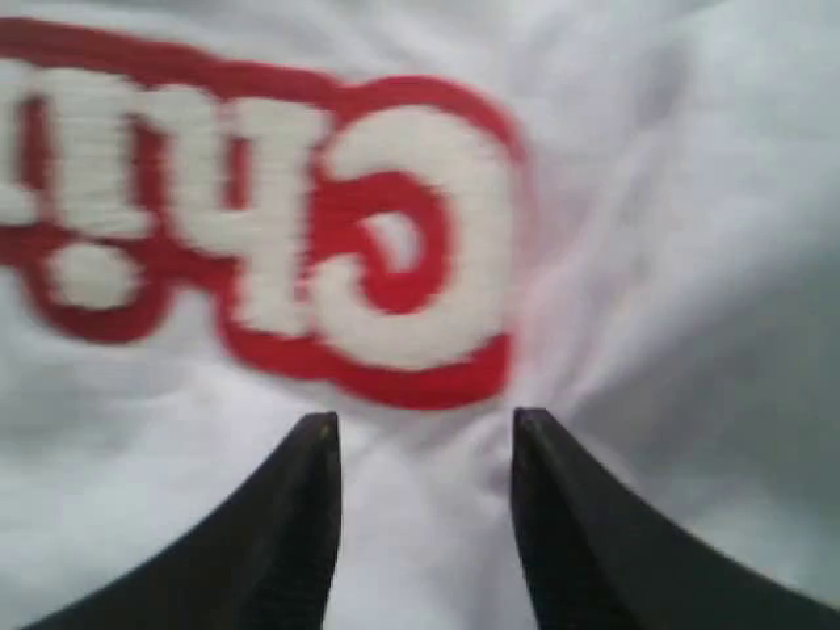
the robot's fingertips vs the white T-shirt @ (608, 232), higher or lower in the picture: lower
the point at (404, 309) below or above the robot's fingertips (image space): above
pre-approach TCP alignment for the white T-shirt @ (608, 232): 4.9 cm right, 2.4 cm up
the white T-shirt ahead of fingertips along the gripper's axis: 6.7 cm
